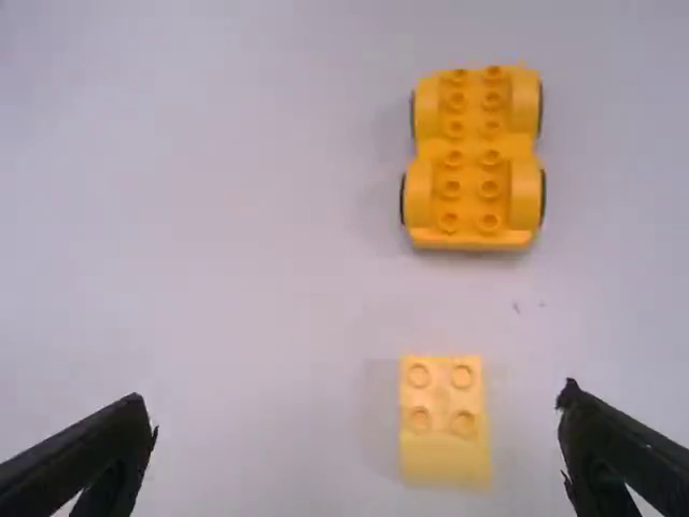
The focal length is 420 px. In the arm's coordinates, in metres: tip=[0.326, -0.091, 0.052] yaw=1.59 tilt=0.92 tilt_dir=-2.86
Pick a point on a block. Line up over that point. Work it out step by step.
Block: pixel (444, 421)
Going straight down, the gripper lands at: (417, 428)
Error right in the picture ~ 0.010 m
Error up in the picture ~ 0.002 m
Picture right, in the arm's axes = (cos(yaw), sin(yaw)) = (cos(1.59), sin(1.59)) = (-0.019, 1.000)
Picture up, in the arm's axes = (-sin(yaw), cos(yaw)) = (-1.000, -0.019)
Move = error right * picture right + error up * picture up = 0.010 * (-0.019, 1.000) + 0.002 * (-1.000, -0.019) = (-0.002, 0.010) m
Target = tip + move = (0.326, -0.091) + (-0.002, 0.010) = (0.324, -0.081) m
Length of the move = sqrt((-0.002)**2 + 0.010**2) = 0.010 m
Lined up before moving (within 0.02 m)? 0.010 < 0.02, so yes
